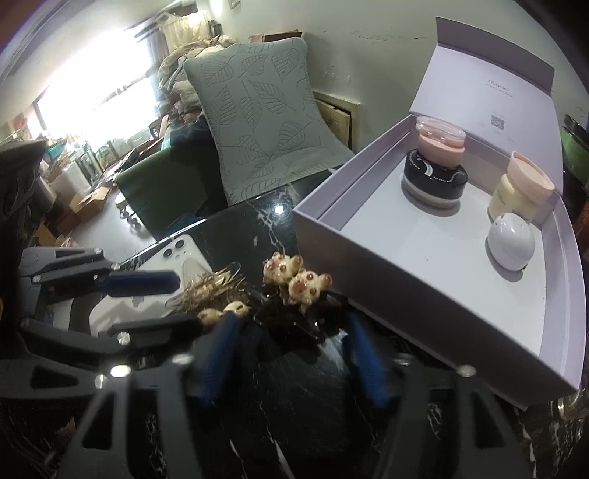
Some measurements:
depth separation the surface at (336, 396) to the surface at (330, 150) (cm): 64.0
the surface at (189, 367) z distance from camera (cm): 7.0
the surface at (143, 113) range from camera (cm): 237.8
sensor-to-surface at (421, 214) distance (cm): 18.2
